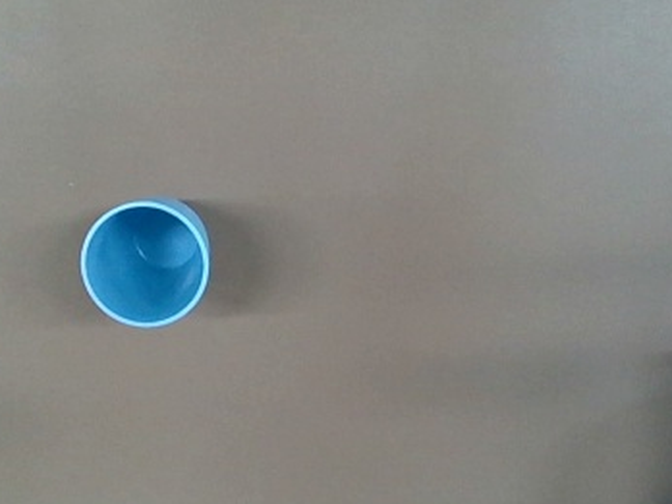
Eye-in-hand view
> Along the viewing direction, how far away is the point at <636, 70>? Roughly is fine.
56cm
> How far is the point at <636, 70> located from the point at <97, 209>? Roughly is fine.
40cm
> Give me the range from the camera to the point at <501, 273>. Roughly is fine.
58cm
